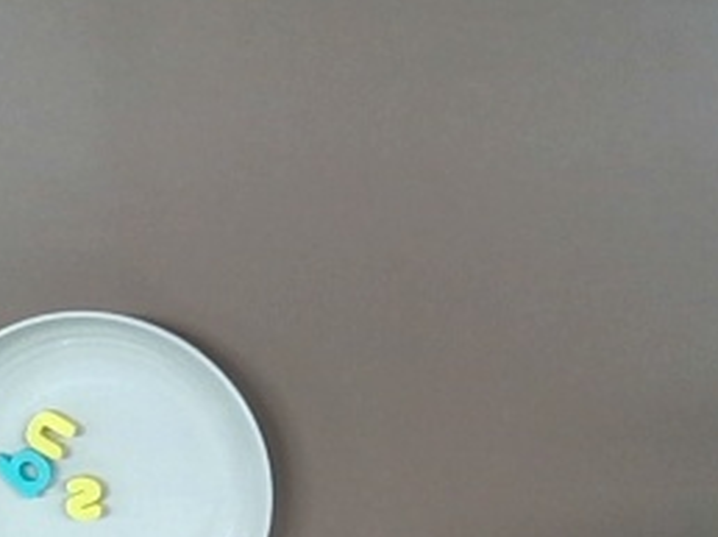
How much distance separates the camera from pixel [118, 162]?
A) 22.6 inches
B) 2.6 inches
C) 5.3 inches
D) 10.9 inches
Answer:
A)
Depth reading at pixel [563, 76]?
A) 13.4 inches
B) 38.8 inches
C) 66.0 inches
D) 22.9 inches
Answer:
D)
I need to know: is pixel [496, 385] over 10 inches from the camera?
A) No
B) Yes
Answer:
B)
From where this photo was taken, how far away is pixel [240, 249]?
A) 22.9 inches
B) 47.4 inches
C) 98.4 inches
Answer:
A)
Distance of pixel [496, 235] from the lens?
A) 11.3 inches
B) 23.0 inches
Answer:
B)
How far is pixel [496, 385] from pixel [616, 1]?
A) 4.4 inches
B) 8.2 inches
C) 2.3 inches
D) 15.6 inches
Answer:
B)
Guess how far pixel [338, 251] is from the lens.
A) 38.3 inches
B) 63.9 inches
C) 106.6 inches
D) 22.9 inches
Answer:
D)
